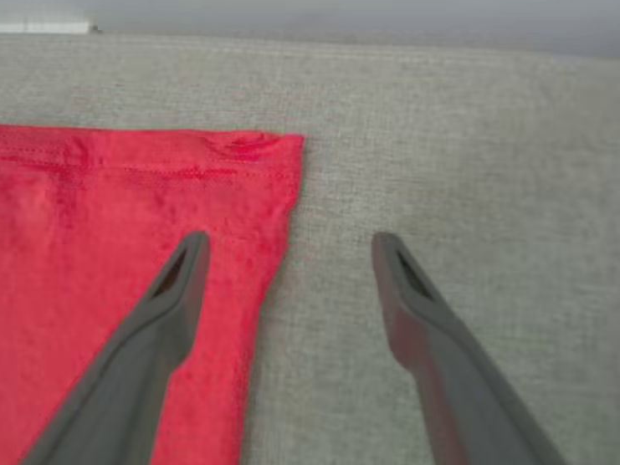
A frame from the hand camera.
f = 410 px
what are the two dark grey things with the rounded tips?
they're the fingers of the gripper.
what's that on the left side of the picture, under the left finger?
it's a piece of red fabric with a stitched hem.
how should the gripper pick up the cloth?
pinch it gently by an edge or a fold and lift slowly so it doesn't slip or snag.
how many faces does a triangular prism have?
a triangular prism has five faces.
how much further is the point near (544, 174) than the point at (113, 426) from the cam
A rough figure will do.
About 11 cm
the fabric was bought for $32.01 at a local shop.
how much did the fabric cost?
it cost $32.01
